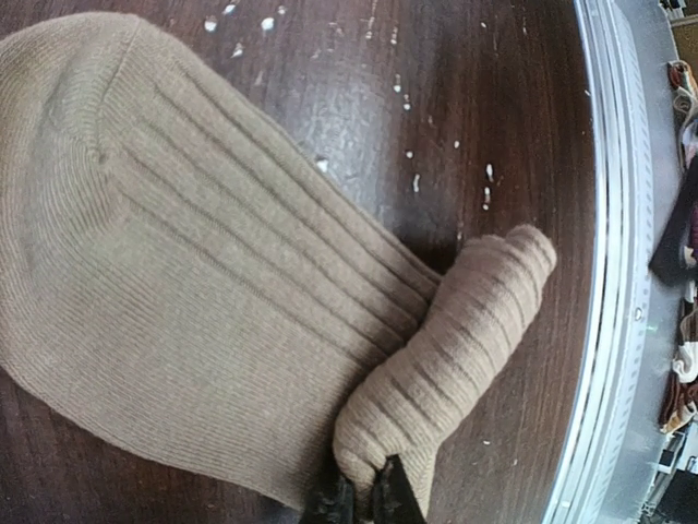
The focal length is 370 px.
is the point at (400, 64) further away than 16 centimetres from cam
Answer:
no
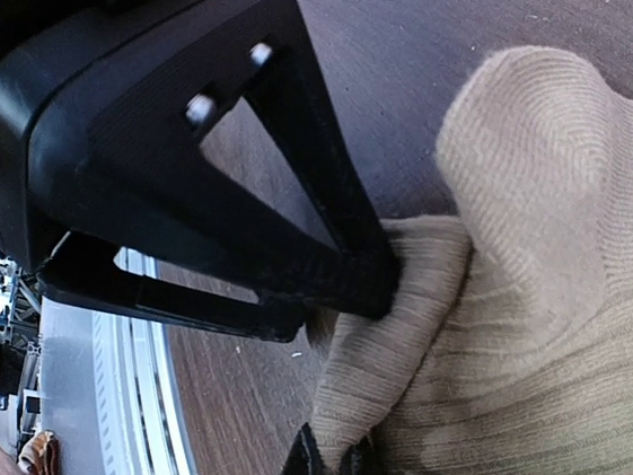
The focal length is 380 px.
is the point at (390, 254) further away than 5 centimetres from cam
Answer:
yes
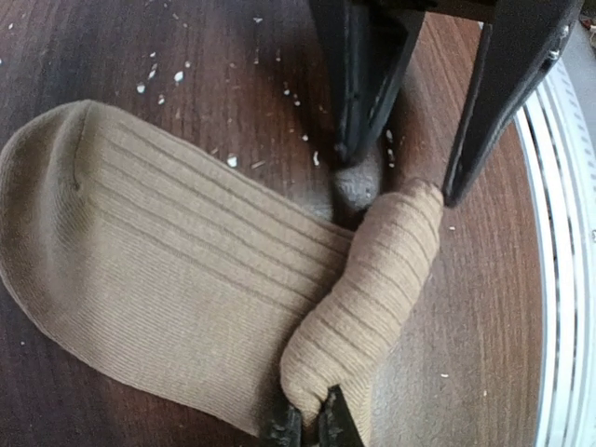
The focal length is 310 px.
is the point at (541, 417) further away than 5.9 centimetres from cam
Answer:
yes
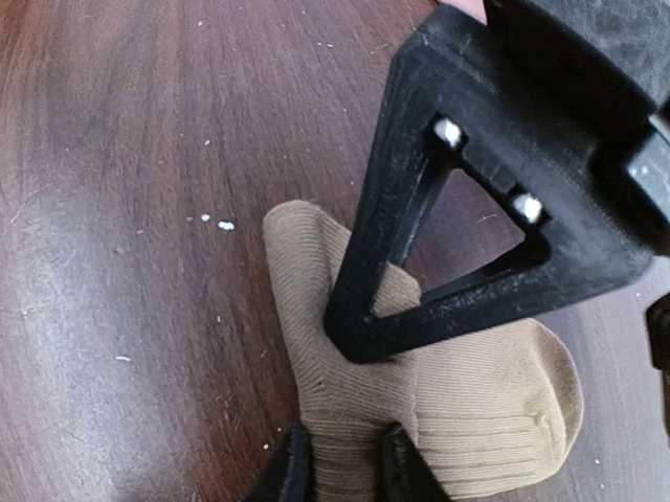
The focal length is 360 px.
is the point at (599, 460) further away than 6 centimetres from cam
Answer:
yes
